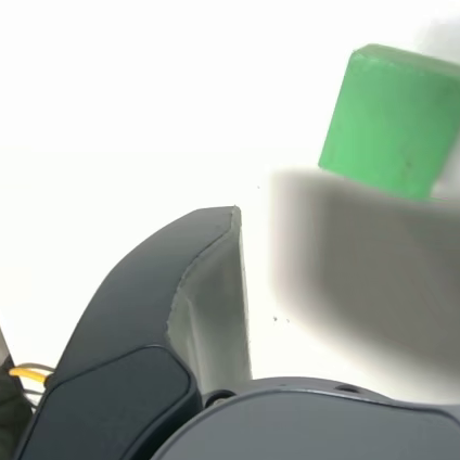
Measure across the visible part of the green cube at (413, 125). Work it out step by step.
True size ≈ 4.0 cm
Opposite edges: (338, 100), (455, 139)
Size in the image = √((455 - 338)² + (139 - 100)²) = 123 px
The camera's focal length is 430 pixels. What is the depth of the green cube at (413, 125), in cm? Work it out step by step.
Depth = focal length × true size / size in the image = 430 × 4.0 / 123 = 14.0 cm
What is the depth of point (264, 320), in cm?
25.3
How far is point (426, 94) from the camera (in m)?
0.134
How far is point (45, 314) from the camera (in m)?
0.344
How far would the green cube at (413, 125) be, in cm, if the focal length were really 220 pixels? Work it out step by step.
Depth = focal length × true size / size in the image = 220 × 4.0 / 123 = 7.2 cm
